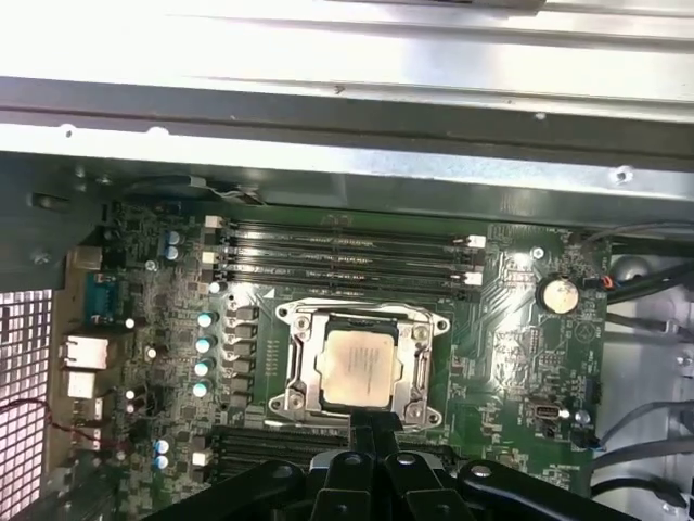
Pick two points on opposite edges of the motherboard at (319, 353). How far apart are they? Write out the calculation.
Real span ~ 29.1 cm
Edges: (124, 361), (602, 342)
Apparent span = sqrt((602 - 124)**2 + (361 - 342)**2) = 478 px
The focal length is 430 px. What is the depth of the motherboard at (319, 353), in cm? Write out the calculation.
Distance = focal length * real span / apparent span = 430 * 29.1 / 478 = 26.2 cm
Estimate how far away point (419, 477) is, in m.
0.108
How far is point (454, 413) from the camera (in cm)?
25.8
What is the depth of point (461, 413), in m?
0.258
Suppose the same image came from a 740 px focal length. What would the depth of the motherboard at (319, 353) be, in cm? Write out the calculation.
Distance = focal length * real span / apparent span = 740 * 29.1 / 478 = 45.1 cm
